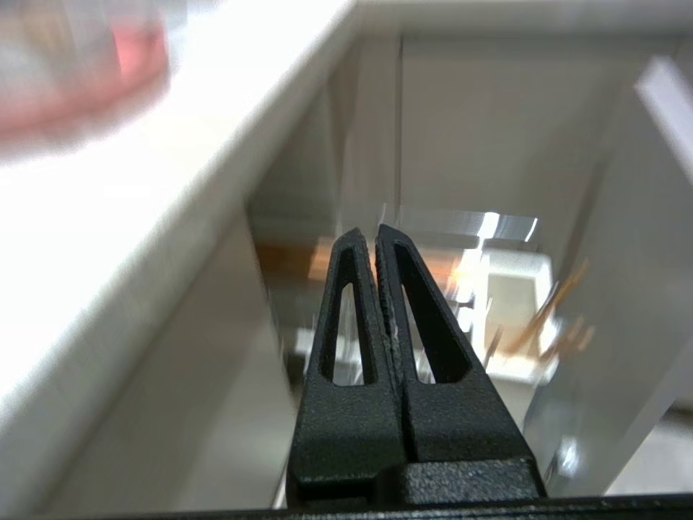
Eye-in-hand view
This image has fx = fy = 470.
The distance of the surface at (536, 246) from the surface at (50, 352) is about 74.2 centimeters.
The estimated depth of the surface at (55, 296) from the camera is 17.7 centimeters.
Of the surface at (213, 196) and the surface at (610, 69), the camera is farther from the surface at (610, 69).
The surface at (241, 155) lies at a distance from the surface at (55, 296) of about 13.9 centimeters.
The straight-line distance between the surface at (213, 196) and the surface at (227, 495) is 27.4 centimeters.
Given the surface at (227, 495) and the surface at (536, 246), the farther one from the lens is the surface at (536, 246).
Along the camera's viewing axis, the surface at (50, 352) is 16.2 centimeters out.
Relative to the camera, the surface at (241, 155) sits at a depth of 28.1 centimeters.
